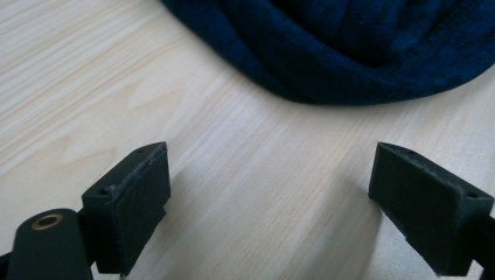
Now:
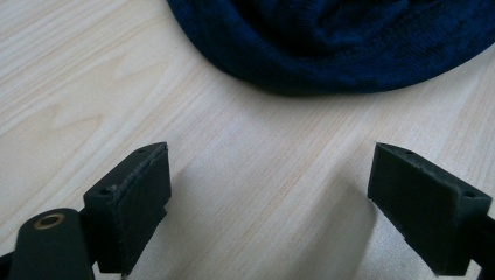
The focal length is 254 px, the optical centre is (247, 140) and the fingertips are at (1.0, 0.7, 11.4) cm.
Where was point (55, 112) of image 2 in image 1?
[65, 146]
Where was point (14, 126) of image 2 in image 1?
[22, 161]
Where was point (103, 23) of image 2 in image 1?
[116, 49]
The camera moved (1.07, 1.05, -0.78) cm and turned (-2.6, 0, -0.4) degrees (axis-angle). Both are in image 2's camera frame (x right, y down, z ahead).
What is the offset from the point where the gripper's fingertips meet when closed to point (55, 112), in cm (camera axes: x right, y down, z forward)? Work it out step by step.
Same point in image 1: (65, 146)
Lens distortion: small
Without the rotation = (65, 146) rotated by (2.6, 0, 0.4) degrees = (65, 133)
Shift in y = 133 - 112 = 21 px
Pixels from centre = 133 - 140 = -7 px
Depth = (focal length × move down - pixels from centre × move ahead) / shift = (254 × 1.05 - (-7) × (-0.78)) / 21 = (266.7 - 5.46) / 21 = 261.24 / 21 = 12.4 cm
Right of the camera ≈ -9.5 cm
Down from the camera ≈ -1.4 cm
Offset = (right, down, depth) - fingertips = (-9.5, -1.4, 12.4) - (1.0, 0.7, 11.4) = (-10.5, -2.1, 1.0) cm
Is that point where the fingertips would close? no
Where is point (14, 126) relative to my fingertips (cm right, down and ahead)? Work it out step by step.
Same point in image 1: (22, 161)
Lens distortion: small
Without the rotation = (22, 161) rotated by (2.6, 0, 0.4) degrees = (22, 148)
Shift in y = 148 - 126 = 22 px
Pixels from centre = 148 - 140 = 8 px
Depth = (focal length × move down - pixels from centre × move ahead) / shift = (254 × 1.05 - 8 × (-0.78)) / 22 = (266.7 - (-6.24)) / 22 = 272.94 / 22 = 12.4 cm
Right of the camera = (x - centre x) × depth / focal length = (14 - 247) × 12.4 / 254 = -11.4 cm
Down from the camera = (y - centre y) × depth / focal length = (126 - 140) × 12.4 / 254 = -0.7 cm
Offset = (right, down, depth) - fingertips = (-11.4, -0.7, 12.4) - (1.0, 0.7, 11.4) = (-12.4, -1.4, 1.0) cm
Is that point where the fingertips would close? no
